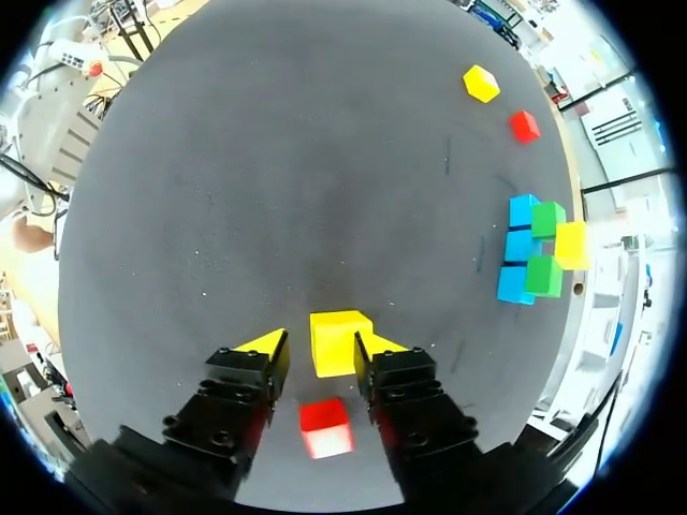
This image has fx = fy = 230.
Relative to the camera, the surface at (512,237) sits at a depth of 0.162 m.
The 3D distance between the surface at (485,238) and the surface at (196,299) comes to 0.226 m.
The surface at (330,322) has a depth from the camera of 0.113 m.
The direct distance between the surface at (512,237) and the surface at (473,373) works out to 0.133 m.
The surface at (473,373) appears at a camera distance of 0.156 m.
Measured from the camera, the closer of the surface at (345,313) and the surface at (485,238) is the surface at (345,313).
